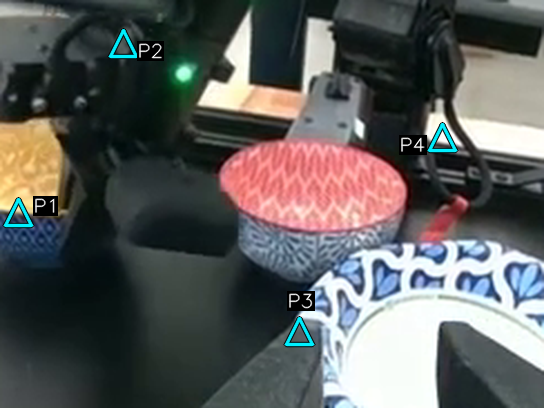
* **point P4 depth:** 63.9 centimeters
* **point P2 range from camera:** 33.9 centimeters
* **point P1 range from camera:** 41.6 centimeters
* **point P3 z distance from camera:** 9.9 centimeters
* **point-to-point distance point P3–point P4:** 56.5 centimeters
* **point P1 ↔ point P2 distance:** 13.2 centimeters
